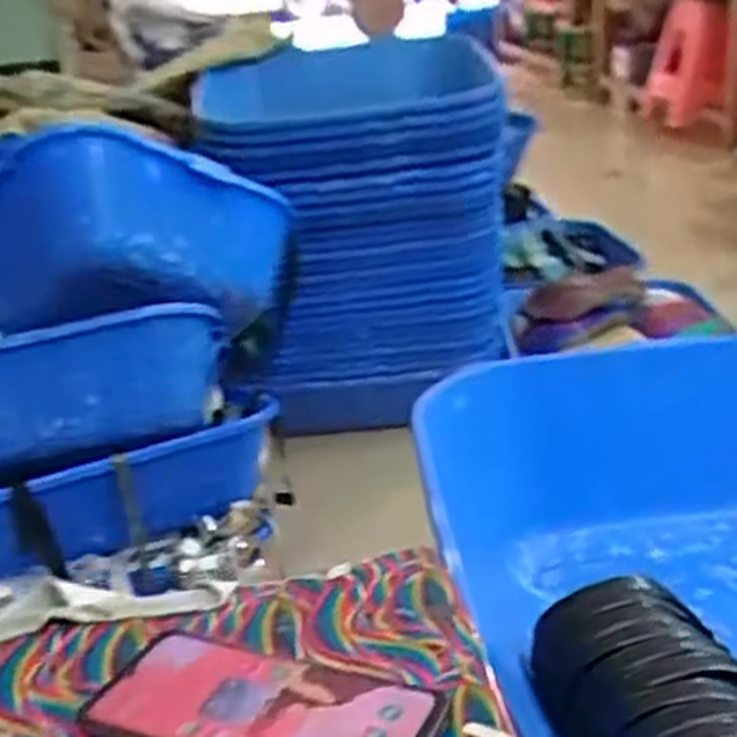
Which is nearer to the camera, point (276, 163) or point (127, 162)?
point (127, 162)

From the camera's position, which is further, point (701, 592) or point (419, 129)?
point (419, 129)

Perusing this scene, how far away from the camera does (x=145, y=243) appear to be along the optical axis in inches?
63.94

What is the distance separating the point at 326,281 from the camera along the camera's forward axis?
212.5 centimetres

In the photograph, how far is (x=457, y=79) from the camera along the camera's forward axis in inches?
89.91

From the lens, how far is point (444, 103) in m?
2.21

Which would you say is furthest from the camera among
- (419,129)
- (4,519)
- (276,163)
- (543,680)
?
(419,129)

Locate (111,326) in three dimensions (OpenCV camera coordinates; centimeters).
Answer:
(-38.5, -5.8, 154.3)

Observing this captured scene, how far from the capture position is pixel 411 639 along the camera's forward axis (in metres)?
0.49

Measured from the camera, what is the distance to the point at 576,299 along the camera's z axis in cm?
265.3

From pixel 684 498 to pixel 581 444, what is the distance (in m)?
0.12

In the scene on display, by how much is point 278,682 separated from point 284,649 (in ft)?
0.13

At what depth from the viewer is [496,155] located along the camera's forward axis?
2.37 m

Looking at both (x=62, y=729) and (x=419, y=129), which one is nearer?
(x=62, y=729)

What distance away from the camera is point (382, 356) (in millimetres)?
2272

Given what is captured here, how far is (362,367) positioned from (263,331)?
0.30 metres

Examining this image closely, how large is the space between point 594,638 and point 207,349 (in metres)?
1.15

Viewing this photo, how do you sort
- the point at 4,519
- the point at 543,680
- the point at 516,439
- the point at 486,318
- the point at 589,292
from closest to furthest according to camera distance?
1. the point at 543,680
2. the point at 516,439
3. the point at 4,519
4. the point at 486,318
5. the point at 589,292

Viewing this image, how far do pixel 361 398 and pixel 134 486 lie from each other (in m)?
0.82

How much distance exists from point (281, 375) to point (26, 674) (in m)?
1.68

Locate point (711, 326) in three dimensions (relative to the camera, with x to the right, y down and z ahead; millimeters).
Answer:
(842, -98, 2462)

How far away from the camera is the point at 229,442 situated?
1656 millimetres

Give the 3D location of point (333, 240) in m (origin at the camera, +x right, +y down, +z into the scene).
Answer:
(-0.069, -0.249, 2.071)
